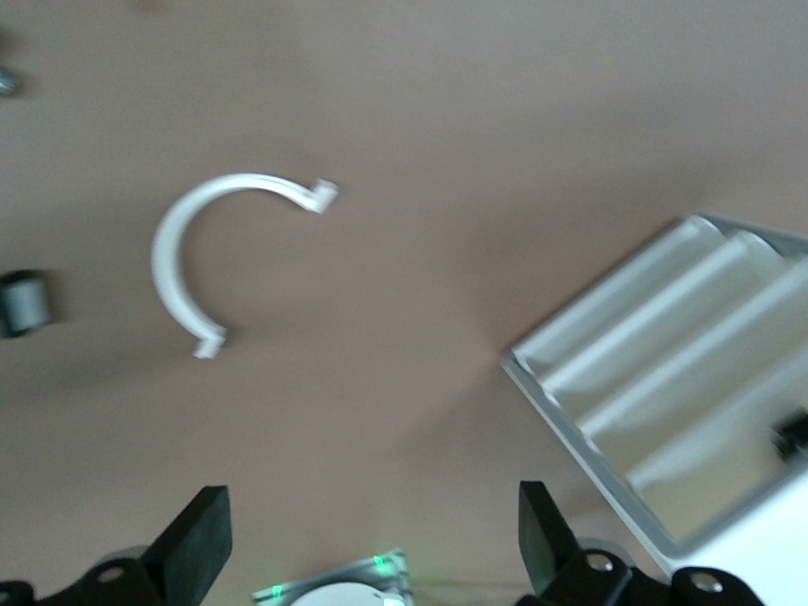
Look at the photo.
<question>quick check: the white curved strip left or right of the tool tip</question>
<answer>Left</answer>
